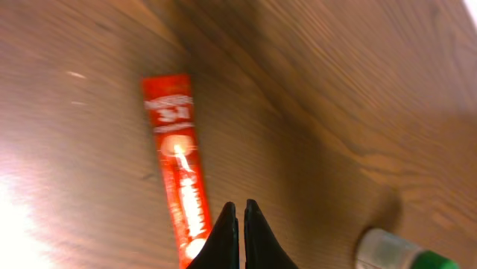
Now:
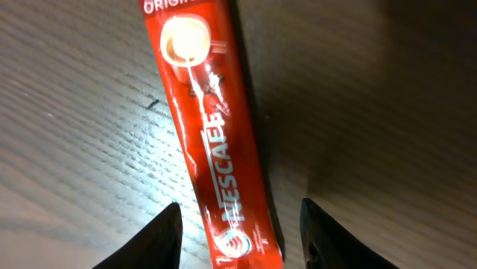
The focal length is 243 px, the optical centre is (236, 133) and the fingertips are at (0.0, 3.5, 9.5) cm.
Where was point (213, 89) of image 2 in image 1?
[190, 167]
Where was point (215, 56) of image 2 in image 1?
[192, 152]
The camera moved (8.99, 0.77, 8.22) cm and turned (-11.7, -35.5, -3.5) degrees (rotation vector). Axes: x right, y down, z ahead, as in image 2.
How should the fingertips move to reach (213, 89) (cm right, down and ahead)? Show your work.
Same point in image 1: (190, 167)
Lens distortion: small
Without the rotation = (190, 167) rotated by (11.7, 35.5, 3.5) degrees = (348, 118)
Parallax in x = 348 - 213 = 135 px
Pixels from centre = 348 - 236 = 112 px
Depth = (focal length * move right - pixels from centre * move ahead) / parallax = (243 * 8.99 - 112 * 8.22) / 135 = (2184.57 - 920.64) / 135 = 1263.93 / 135 = 9.4 cm
Right of the camera = (x - centre x) * depth / focal length = (213 - 236) * 9.4 / 243 = -0.9 cm
Down from the camera = (y - centre y) * depth / focal length = (89 - 133) * 9.4 / 243 = -1.7 cm
Offset = (right, down, depth) - fingertips = (-0.9, -1.7, 9.4) - (0.0, 3.5, 9.5) = (-0.9, -5.2, -0.1) cm
Between the fingers? no
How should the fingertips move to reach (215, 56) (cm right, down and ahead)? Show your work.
Same point in image 1: (192, 152)
Lens distortion: small
Without the rotation = (192, 152) rotated by (11.7, 35.5, 3.5) degrees = (352, 102)
Parallax in x = 352 - 215 = 137 px
Pixels from centre = 352 - 236 = 116 px
Depth = (focal length * move right - pixels from centre * move ahead) / parallax = (243 * 8.99 - 116 * 8.22) / 137 = (2184.57 - 953.52) / 137 = 1231.05 / 137 = 9.0 cm
Right of the camera = (x - centre x) * depth / focal length = (215 - 236) * 9.0 / 243 = -0.8 cm
Down from the camera = (y - centre y) * depth / focal length = (56 - 133) * 9.0 / 243 = -2.9 cm
Offset = (right, down, depth) - fingertips = (-0.8, -2.9, 9.0) - (0.0, 3.5, 9.5) = (-0.8, -6.4, -0.5) cm
Between the fingers? no
